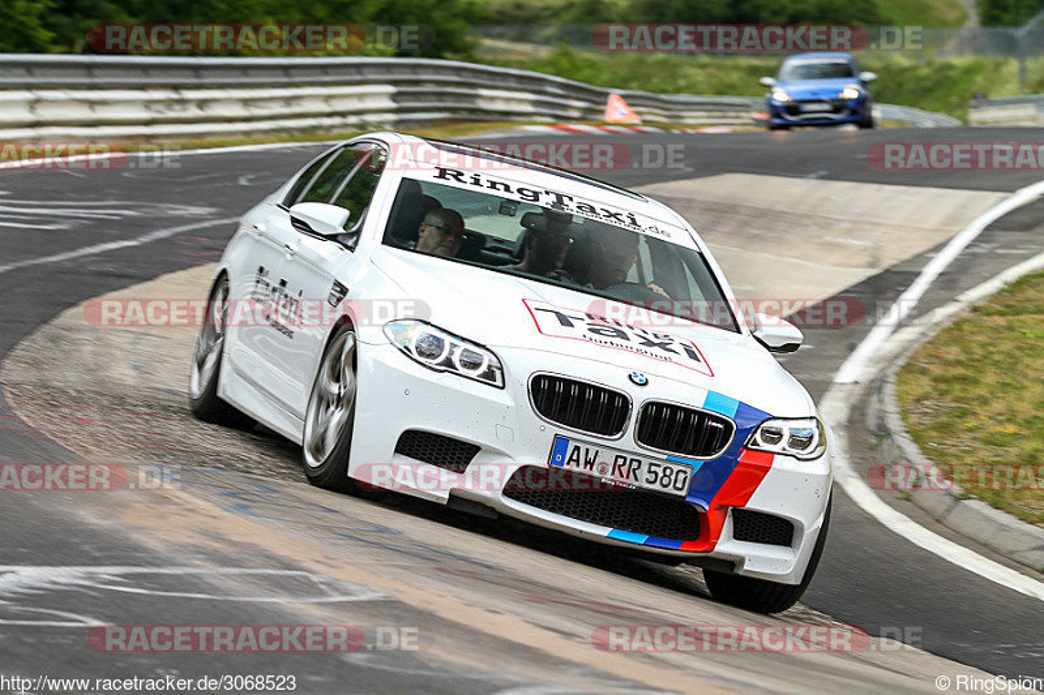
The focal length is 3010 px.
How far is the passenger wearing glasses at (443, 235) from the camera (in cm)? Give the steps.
Edge pixels: (445, 208), (436, 256)
Physical size ≈ 22.6 cm
Size in pixels = sqrt((445 - 436)^2 + (256 - 208)^2) = 49 px
Distance from the camera = focal length * physical size / size in pixels = 3010 * 22.6 / 49 = 1388.3 cm
